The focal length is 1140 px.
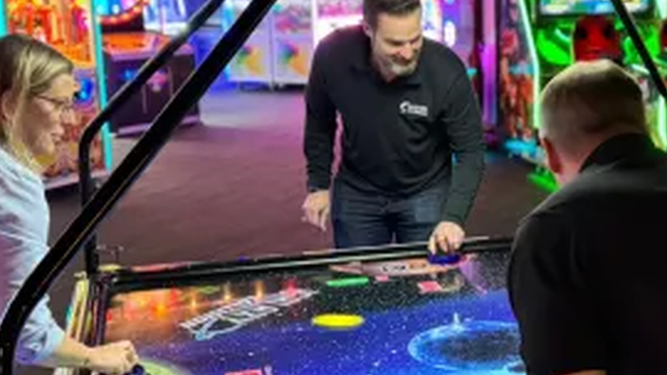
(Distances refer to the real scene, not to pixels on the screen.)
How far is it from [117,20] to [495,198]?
15.9 feet

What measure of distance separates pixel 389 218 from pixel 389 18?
2.33 feet

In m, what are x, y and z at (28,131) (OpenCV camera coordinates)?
(-0.55, -0.10, 2.16)

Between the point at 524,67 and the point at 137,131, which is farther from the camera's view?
the point at 137,131

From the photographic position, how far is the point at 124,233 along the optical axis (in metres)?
6.79

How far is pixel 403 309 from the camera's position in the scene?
2865 millimetres

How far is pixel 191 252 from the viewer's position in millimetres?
6262

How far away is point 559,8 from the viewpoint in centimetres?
773

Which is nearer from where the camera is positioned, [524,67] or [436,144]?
[436,144]

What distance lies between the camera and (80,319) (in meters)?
2.80

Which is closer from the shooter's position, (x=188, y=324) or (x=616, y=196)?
(x=616, y=196)

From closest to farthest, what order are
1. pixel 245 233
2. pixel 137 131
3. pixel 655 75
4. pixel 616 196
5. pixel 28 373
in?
pixel 616 196 → pixel 655 75 → pixel 28 373 → pixel 245 233 → pixel 137 131

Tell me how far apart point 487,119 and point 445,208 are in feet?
18.6

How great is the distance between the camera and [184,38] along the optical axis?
281cm

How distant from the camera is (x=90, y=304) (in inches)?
117

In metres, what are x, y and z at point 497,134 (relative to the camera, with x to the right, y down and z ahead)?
(1.30, -0.42, 8.88)

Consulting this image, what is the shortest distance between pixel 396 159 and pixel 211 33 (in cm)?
970

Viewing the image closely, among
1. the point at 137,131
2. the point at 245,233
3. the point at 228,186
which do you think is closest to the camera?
the point at 245,233

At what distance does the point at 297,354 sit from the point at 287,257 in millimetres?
772

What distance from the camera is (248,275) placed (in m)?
3.28

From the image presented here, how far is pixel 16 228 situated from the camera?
2.07 metres

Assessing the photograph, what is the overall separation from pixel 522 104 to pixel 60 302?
410cm

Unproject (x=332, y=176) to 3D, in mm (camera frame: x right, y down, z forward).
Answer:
(-1, -36, 3780)
